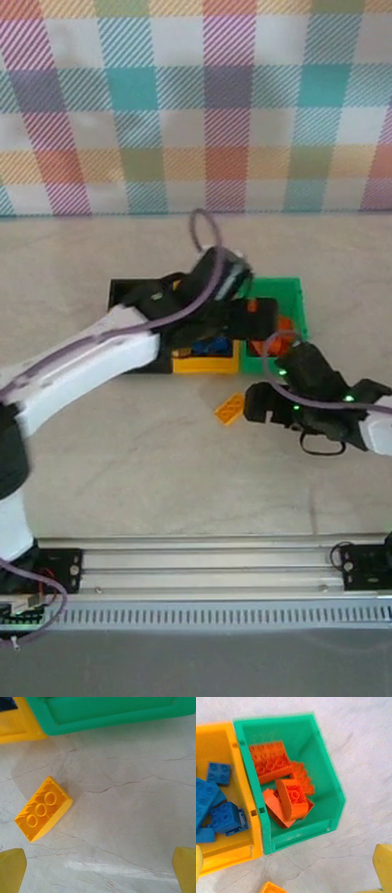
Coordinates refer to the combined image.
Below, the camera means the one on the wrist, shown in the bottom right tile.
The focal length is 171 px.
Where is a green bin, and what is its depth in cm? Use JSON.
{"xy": [334, 786], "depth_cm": 23.9}
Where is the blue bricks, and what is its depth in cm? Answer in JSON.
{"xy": [197, 801], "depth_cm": 20.6}
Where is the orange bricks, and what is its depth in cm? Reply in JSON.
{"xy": [271, 762], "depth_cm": 27.1}
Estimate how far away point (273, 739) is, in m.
0.273
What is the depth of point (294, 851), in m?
0.276
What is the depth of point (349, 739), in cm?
36.4
